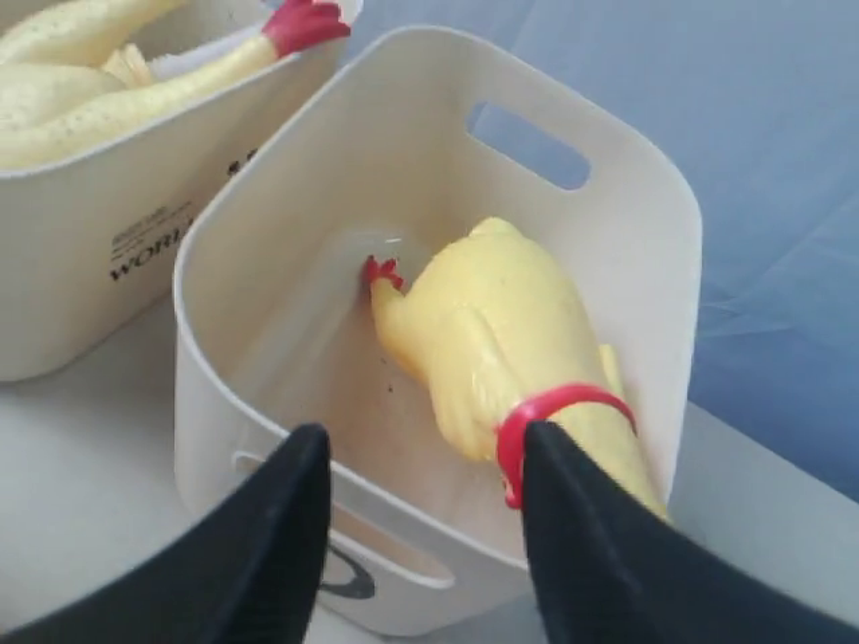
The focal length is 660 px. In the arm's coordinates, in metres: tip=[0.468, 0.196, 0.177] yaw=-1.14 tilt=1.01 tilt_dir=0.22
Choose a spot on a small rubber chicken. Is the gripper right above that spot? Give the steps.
Small rubber chicken: at (490, 329)
Spot straight below the gripper: (249, 640)
Error right in the image ≈ 0.051 m
Error up in the image ≈ 0.084 m
Image right, in the arm's axes = (cos(yaw), sin(yaw)) = (cos(-1.14), sin(-1.14)) = (0.418, -0.909)
Image up, in the arm's axes = (-sin(yaw), cos(yaw)) = (0.909, 0.418)
Move = error right · image right + error up · image up = 0.051 · (0.418, -0.909) + 0.084 · (0.909, 0.418) = (0.098, -0.011) m
Goal = tip + move = (0.468, 0.196) + (0.098, -0.011) = (0.566, 0.185) m
Distance to move = √(0.098² + (-0.011)²) = 0.099 m
Lined up (within 0.02 m)? 0.099 ≥ 0.02, so no
